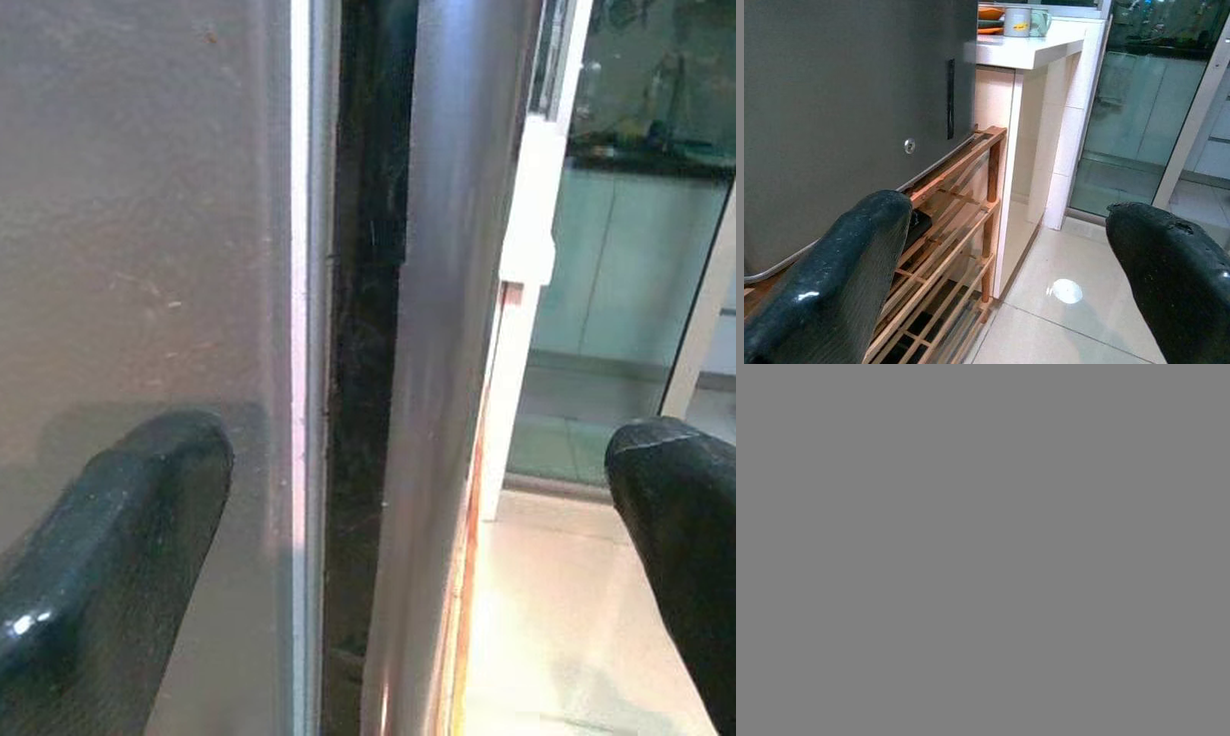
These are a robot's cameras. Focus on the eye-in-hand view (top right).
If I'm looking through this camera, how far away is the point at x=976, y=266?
about 0.822 m
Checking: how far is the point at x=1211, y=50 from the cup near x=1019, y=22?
about 0.630 m
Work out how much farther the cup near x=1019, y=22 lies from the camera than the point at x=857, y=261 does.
about 0.843 m
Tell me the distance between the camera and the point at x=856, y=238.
about 0.066 m
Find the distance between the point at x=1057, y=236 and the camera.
about 1.291 m
